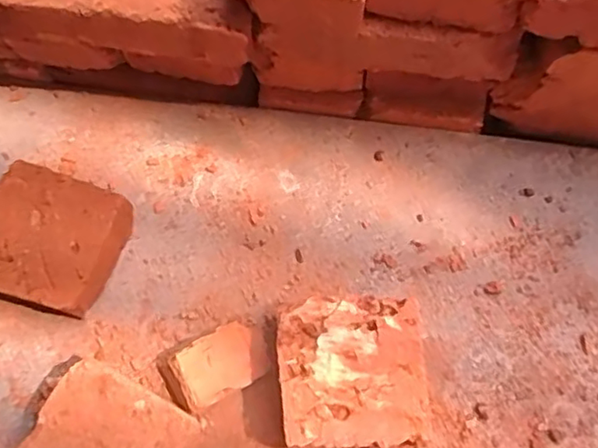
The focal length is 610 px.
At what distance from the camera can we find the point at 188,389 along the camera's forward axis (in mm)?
454

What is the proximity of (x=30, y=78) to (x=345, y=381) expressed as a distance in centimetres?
40.6

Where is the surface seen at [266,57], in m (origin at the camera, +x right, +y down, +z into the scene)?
(-0.027, -0.141, 0.507)

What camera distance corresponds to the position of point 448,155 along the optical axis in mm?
542

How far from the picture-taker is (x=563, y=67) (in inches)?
17.26

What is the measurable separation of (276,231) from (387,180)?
0.107 meters

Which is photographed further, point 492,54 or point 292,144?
point 292,144

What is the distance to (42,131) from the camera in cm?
56.4

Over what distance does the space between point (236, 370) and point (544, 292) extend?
25.4 cm

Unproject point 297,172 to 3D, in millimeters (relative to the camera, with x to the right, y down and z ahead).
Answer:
(-1, -46, 542)

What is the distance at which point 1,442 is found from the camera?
0.479 meters

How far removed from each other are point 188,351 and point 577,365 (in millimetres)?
298

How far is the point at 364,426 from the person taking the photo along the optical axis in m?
0.425

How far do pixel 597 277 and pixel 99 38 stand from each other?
445mm

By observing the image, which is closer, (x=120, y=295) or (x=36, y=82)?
(x=120, y=295)

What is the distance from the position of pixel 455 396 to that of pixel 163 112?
0.351 m

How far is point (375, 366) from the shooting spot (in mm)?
435

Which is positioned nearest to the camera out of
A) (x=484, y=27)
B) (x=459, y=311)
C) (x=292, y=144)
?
(x=484, y=27)

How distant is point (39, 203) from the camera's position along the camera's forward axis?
48.6cm

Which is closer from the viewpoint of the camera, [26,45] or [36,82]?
[26,45]

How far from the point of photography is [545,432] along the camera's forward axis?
0.467 meters

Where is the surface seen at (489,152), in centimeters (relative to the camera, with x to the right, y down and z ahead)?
(16.7, -6.3, 54.0)

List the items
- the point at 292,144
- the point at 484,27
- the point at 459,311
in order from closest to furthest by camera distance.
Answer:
1. the point at 484,27
2. the point at 459,311
3. the point at 292,144
